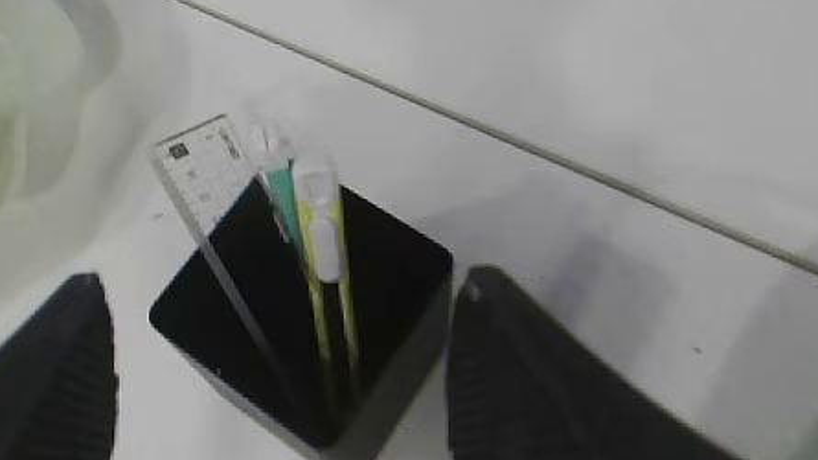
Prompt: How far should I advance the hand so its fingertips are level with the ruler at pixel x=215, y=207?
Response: 15.9 centimetres or so.

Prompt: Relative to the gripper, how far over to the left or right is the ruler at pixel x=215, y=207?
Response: Something like 1.7 centimetres to the left.

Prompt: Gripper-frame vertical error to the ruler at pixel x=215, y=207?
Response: Go 8.1 centimetres down.

